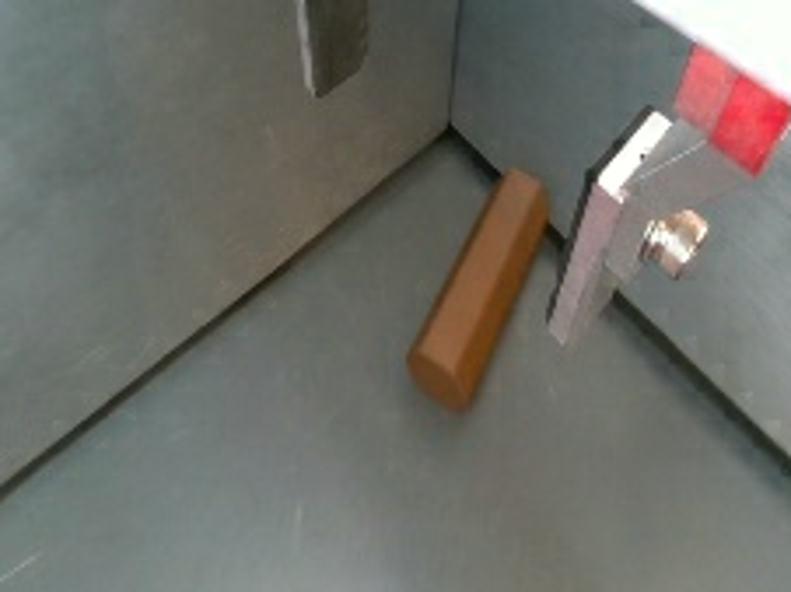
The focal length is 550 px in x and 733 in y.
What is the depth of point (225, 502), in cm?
24.2
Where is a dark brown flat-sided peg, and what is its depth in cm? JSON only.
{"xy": [449, 359], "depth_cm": 24.1}
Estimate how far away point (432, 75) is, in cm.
32.7
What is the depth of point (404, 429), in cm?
25.8
